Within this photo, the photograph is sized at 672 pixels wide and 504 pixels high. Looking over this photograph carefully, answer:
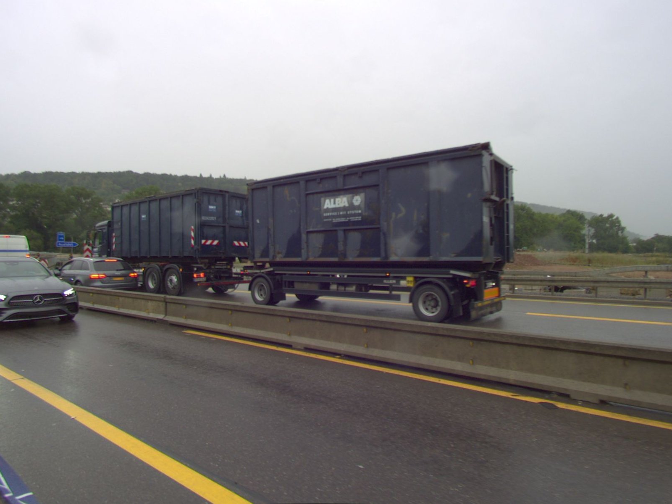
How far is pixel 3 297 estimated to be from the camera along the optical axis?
347 inches

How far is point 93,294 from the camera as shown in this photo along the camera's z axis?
441 inches

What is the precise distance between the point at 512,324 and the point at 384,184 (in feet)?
13.4

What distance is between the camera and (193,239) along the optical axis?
1448 cm

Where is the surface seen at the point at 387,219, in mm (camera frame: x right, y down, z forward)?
(1190, -749, 9886)

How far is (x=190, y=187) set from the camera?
574 inches

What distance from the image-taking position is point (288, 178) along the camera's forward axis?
11.7 m

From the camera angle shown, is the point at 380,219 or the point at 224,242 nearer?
the point at 380,219

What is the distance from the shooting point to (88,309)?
1140cm

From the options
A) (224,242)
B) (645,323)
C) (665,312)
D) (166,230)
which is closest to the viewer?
(645,323)

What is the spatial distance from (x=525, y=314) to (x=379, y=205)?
3877 mm

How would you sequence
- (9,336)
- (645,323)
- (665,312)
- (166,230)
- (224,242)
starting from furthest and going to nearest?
1. (166,230)
2. (224,242)
3. (665,312)
4. (645,323)
5. (9,336)

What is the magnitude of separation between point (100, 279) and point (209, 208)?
3.95m

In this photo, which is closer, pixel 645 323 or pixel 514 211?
pixel 514 211

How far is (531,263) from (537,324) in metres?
1.34

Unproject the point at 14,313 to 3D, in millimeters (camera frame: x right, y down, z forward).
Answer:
(-7062, 1316, 8975)

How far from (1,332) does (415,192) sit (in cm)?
892

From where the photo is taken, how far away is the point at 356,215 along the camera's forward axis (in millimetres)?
10428

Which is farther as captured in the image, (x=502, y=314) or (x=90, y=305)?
(x=90, y=305)

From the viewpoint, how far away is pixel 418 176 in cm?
943

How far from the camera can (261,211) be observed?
1563cm

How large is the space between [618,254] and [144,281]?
8433 centimetres

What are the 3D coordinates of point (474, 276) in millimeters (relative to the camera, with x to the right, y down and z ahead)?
(2890, 484, 8834)
